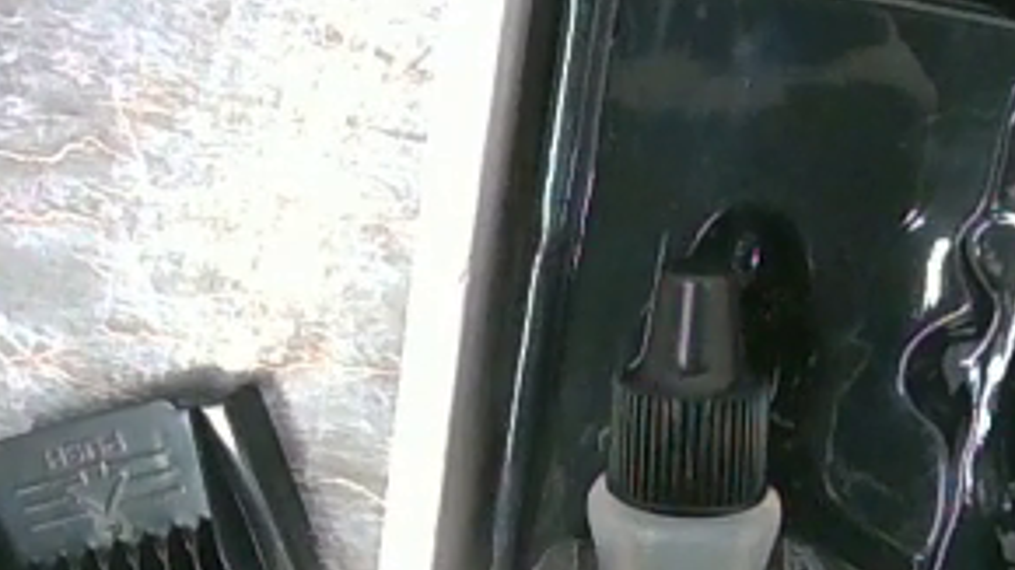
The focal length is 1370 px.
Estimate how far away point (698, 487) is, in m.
0.135
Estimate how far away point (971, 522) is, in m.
0.150
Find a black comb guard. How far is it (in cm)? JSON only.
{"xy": [138, 536], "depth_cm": 20.2}
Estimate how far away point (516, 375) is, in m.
0.145
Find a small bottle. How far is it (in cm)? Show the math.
Pixel: (684, 512)
Endpoints: (589, 526), (778, 526)
Size in pixels = 778 - 589 = 189 px
True size ≈ 1.9 cm
Distance from the camera = focal length · true size / size in pixels = 1370 · 1.9 / 189 = 13.8 cm
